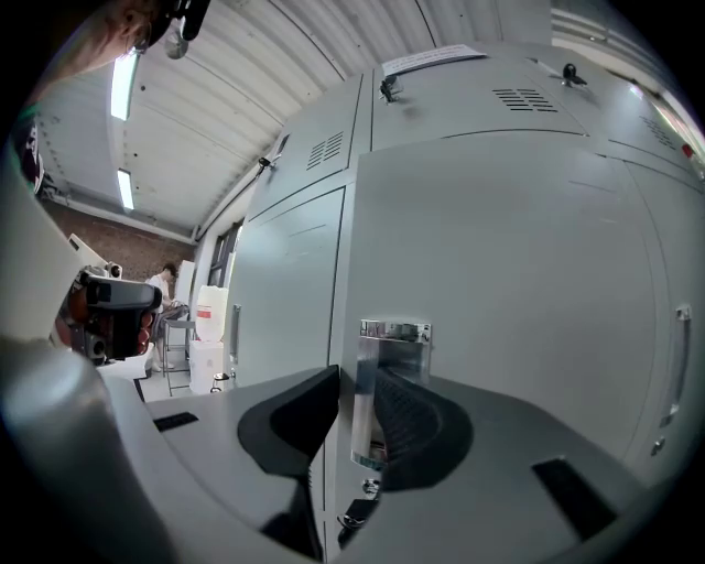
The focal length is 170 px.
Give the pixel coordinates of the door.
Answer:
(519, 286)

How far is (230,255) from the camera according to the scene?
2397 millimetres

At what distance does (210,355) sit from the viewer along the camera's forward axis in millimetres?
1078

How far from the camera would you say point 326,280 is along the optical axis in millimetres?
164

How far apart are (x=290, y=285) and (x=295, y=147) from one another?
0.315m

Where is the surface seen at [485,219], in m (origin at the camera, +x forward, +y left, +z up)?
(0.109, -0.104, 0.053)

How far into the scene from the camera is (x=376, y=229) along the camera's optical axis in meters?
0.141

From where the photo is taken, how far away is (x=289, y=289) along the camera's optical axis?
19.2 centimetres

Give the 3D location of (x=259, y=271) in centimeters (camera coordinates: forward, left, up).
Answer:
(24.0, 15.2, 2.2)

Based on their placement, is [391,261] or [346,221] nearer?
[391,261]

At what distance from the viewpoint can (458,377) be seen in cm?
10.2

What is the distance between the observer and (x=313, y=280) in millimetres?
173

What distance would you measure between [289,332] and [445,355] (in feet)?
0.522

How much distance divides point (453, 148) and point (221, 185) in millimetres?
3113

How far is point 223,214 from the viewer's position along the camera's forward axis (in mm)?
2209

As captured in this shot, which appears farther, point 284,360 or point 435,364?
point 284,360

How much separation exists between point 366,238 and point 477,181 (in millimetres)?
115

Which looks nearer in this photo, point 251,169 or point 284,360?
point 284,360
